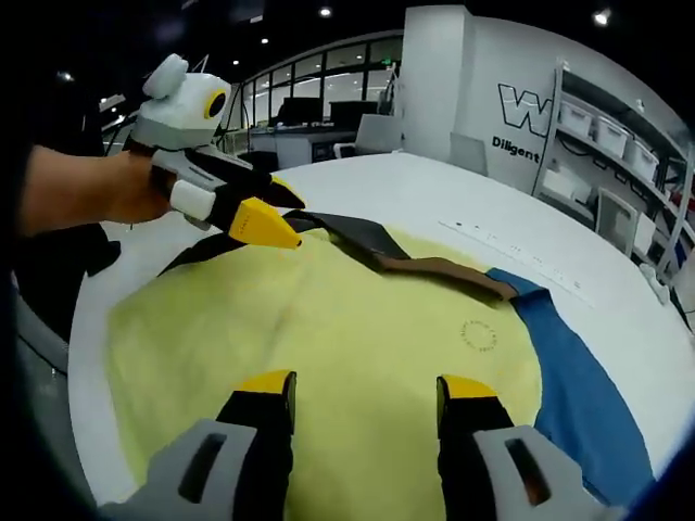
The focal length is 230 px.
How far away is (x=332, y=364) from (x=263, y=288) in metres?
0.099

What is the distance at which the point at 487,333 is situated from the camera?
0.170 metres

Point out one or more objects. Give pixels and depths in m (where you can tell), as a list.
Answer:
- blue template (581, 391)
- shirt (327, 338): 0.161 m

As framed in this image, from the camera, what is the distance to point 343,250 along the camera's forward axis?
25.1 cm

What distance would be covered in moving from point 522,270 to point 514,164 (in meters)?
2.291

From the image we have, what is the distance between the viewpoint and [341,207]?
13.97 inches

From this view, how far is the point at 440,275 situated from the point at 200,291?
24.1cm

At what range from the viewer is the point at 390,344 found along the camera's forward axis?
160mm

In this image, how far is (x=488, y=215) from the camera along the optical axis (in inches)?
15.63

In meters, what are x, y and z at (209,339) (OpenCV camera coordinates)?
(-0.119, 0.053, 0.146)

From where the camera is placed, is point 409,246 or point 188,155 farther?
point 409,246

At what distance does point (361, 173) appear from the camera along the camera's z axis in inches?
21.63

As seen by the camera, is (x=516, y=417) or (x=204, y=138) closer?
(x=516, y=417)

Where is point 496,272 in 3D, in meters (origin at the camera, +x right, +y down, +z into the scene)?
(0.141, 0.001, 0.209)

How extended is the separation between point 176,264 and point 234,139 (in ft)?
18.530

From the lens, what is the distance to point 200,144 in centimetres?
14.3

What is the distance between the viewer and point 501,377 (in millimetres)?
135
